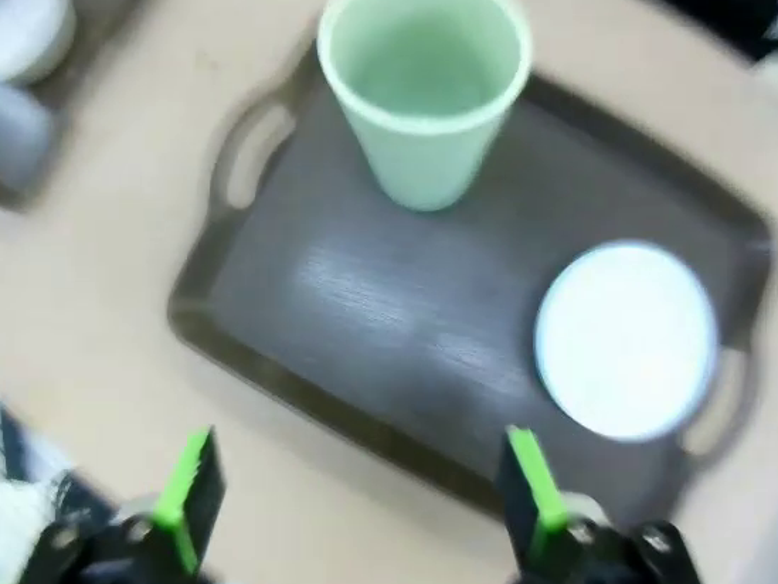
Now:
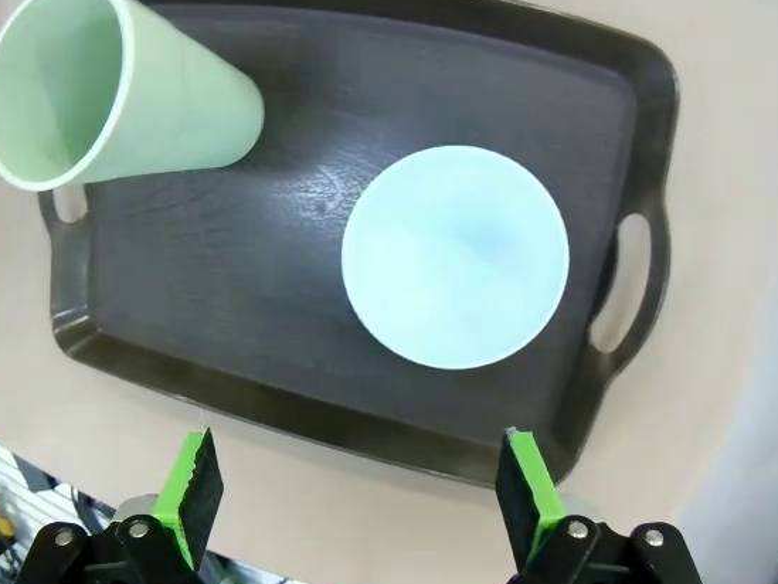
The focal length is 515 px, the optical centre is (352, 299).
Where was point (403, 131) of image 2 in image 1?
[581, 233]
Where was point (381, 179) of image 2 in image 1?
[590, 258]
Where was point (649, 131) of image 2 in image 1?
[752, 284]
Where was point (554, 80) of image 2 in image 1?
[695, 229]
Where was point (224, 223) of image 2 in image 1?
[402, 261]
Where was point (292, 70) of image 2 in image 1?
[503, 152]
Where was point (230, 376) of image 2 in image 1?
[353, 409]
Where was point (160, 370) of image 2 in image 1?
[280, 383]
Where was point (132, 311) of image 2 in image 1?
[264, 316]
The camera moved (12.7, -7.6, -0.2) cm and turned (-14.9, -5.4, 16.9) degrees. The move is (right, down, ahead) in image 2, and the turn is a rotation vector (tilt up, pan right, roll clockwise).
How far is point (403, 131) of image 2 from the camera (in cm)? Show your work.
In image 1: (581, 233)
Lens distortion: too large to triangulate
Depth by eye ≈ 29.1 cm
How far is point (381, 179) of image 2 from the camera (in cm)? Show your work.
In image 1: (590, 258)
Lens distortion: too large to triangulate
Depth by eye ≈ 24.8 cm
